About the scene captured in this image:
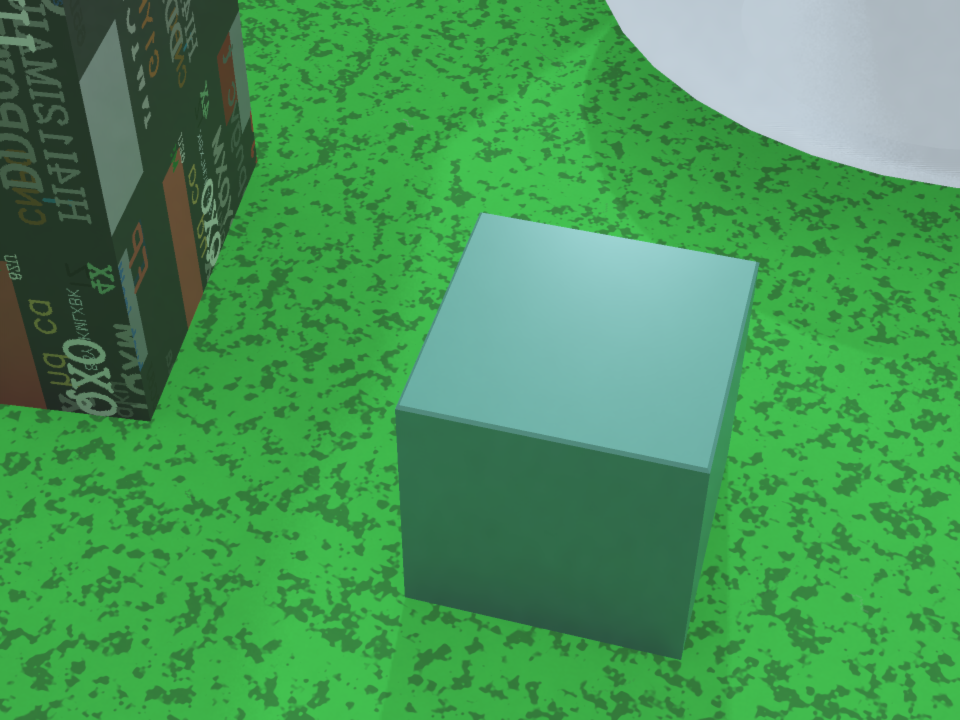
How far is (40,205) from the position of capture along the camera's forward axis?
0.960 feet

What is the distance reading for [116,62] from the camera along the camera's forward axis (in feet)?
0.944

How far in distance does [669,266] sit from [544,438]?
47mm

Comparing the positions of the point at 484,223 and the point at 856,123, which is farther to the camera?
the point at 856,123

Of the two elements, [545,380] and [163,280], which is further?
[163,280]

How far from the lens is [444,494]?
275mm

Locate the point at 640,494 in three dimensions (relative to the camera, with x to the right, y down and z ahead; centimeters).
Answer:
(2.6, 2.2, 26.2)

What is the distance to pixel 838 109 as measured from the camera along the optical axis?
0.401 metres

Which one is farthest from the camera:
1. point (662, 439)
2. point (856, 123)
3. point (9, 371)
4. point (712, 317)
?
point (856, 123)

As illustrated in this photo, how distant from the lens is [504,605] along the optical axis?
0.293m

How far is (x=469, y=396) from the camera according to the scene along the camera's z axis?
265 mm

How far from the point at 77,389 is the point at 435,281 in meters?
0.083

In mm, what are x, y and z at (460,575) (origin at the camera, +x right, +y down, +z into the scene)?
(-4, 39, 290)

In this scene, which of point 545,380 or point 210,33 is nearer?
point 545,380

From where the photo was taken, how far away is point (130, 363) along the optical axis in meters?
0.319

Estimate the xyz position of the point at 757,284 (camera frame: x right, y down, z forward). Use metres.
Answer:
(0.062, -0.017, 0.361)

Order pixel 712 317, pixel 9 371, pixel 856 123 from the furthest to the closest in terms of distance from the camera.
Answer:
pixel 856 123 > pixel 9 371 > pixel 712 317

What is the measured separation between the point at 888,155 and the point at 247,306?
151mm

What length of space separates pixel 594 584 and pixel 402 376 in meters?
0.078

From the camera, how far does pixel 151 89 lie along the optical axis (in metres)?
0.308

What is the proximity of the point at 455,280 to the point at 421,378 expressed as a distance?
0.081ft

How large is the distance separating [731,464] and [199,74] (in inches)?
5.35

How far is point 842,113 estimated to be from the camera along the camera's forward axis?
400mm
